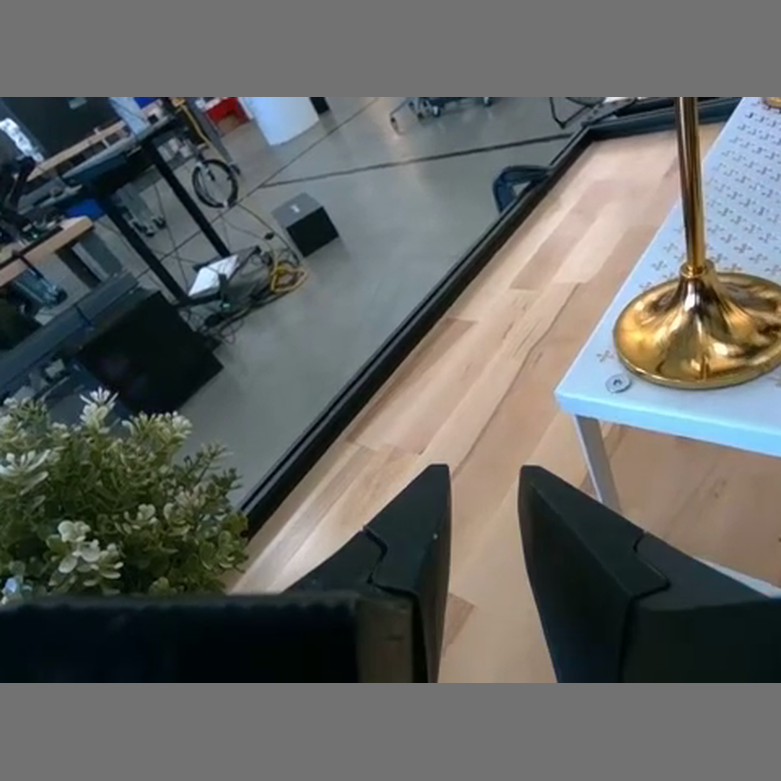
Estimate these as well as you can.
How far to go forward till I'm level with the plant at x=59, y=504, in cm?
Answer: 12.4 centimeters
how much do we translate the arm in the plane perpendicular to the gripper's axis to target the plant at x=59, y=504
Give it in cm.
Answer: left by 19.5 centimeters; down by 8.2 centimeters
